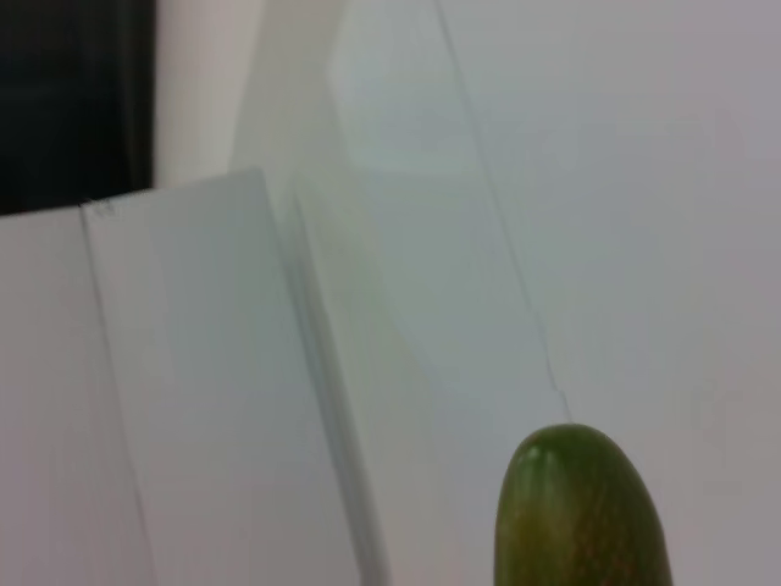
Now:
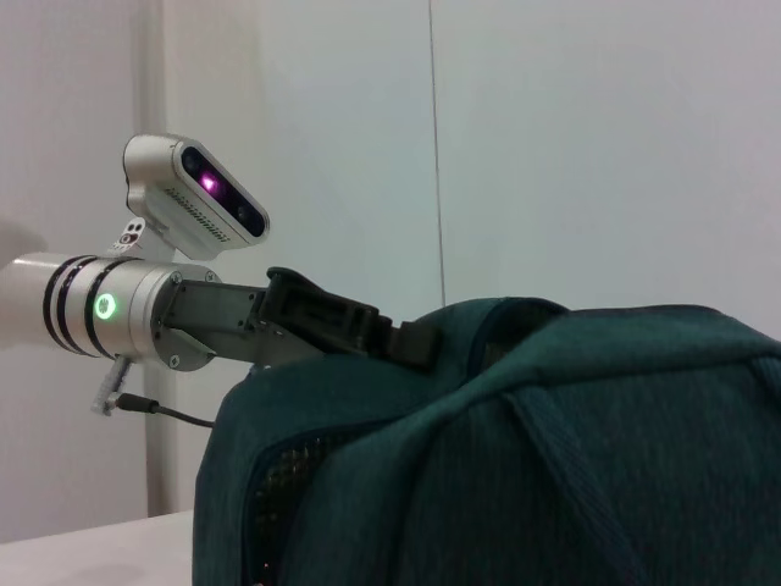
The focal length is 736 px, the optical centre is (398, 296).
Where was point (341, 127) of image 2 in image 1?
[480, 395]
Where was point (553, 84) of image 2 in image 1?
[680, 381]
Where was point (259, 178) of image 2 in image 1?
[424, 434]
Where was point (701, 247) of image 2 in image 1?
out of view
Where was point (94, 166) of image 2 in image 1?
[288, 426]
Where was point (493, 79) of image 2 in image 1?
[613, 366]
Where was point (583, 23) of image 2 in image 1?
[692, 315]
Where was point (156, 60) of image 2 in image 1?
[321, 309]
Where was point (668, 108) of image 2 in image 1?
out of view
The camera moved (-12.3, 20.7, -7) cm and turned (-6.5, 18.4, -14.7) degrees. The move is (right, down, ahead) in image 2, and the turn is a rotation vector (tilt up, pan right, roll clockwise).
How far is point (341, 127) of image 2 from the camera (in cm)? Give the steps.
Same point in image 1: (480, 395)
Lens distortion: small
Without the rotation = (480, 395) rotated by (6.5, -18.4, 14.7) degrees = (226, 299)
Shift in y = 299 - 127 = 172 px
Pixels from centre = 299 - 296 = 3 px
Depth = (focal length * move down - pixels from centre * move ahead) / shift = (736 * 20.7 - 3 * (-7)) / 172 = (15235.2 - (-21)) / 172 = 15256.2 / 172 = 88.7 cm
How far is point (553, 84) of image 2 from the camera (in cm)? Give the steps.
Same point in image 1: (680, 381)
Lens distortion: small
Without the rotation = (680, 381) rotated by (6.5, -18.4, 14.7) degrees = (414, 329)
Shift in y = 329 - 84 = 245 px
Pixels from centre = 329 - 296 = 33 px
Depth = (focal length * move down - pixels from centre * move ahead) / shift = (736 * 20.7 - 33 * (-7)) / 245 = (15235.2 - (-231)) / 245 = 15466.2 / 245 = 63.1 cm
